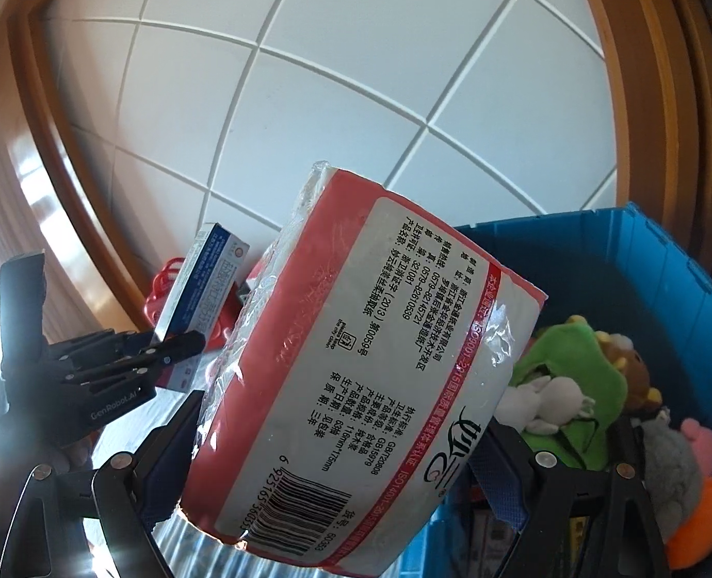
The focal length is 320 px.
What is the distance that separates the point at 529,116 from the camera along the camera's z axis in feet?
1.767

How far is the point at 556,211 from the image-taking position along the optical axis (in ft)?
2.122

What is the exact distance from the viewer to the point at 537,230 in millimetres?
459

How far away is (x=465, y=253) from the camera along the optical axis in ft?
0.271

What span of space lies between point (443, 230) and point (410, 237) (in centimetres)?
1.0

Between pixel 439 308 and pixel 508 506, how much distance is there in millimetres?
60

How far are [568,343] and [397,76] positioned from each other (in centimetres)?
58.5

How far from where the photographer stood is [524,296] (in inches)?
3.37

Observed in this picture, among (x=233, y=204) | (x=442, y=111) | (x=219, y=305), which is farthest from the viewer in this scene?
(x=233, y=204)

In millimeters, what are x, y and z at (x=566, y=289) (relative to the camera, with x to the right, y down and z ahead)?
(392, -5, 497)

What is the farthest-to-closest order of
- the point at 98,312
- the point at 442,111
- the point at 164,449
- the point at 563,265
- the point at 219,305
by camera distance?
the point at 98,312 > the point at 442,111 > the point at 563,265 > the point at 219,305 > the point at 164,449

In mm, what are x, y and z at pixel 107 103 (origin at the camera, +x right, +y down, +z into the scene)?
(-768, -611, 648)

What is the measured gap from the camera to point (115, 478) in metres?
0.053

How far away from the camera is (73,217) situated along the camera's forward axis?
2.542 feet

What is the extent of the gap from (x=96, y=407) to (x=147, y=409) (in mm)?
874

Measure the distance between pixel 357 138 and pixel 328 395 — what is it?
689 mm

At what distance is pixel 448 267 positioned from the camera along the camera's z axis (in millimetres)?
81

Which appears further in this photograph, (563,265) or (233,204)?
(233,204)

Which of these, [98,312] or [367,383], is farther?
[98,312]

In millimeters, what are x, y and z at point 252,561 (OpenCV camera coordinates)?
(-169, 468, 376)

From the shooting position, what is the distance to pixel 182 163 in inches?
29.95

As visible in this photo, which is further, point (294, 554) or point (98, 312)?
point (98, 312)

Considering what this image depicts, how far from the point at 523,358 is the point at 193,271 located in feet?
1.226
